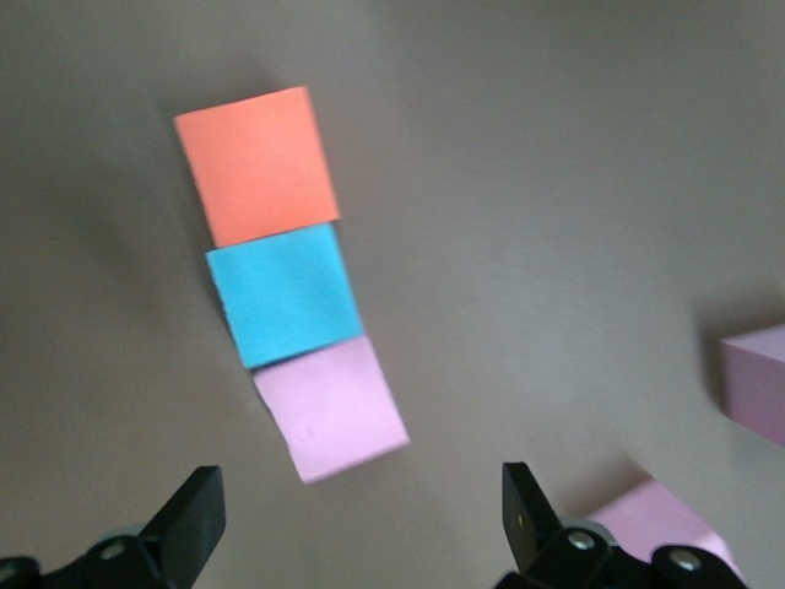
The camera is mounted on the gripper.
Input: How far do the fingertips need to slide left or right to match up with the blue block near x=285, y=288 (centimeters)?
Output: From here, 4.1 centimeters to the left.
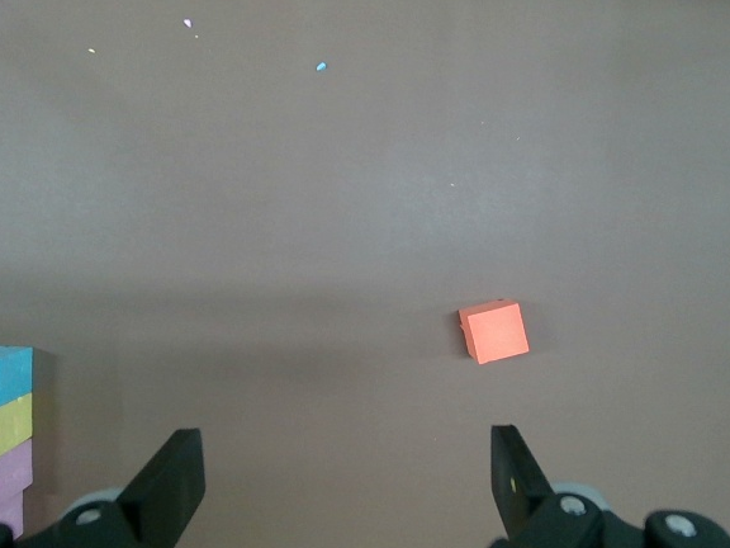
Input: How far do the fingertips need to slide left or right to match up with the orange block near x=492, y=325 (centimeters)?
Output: From here, 14.3 centimeters to the right.
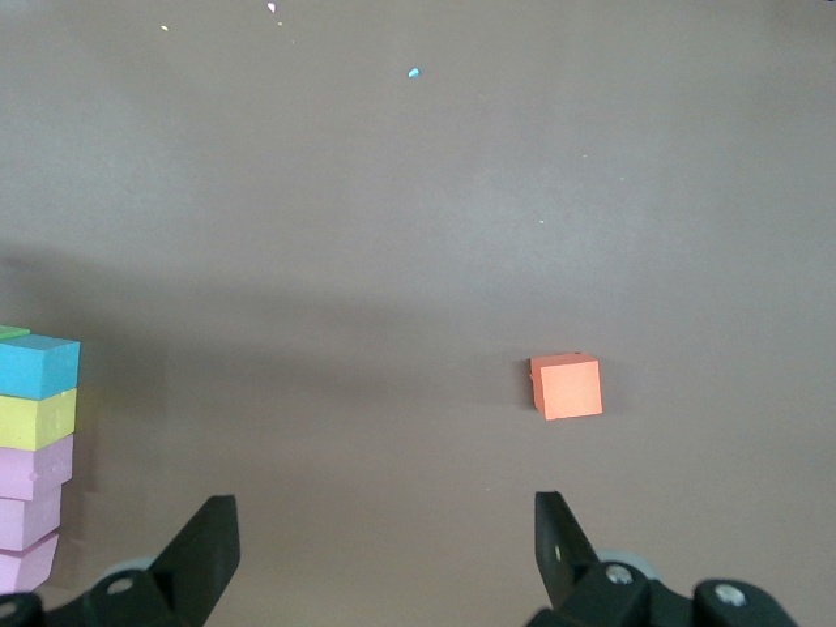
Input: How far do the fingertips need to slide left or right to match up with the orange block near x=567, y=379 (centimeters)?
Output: From here, 16.9 centimeters to the right.
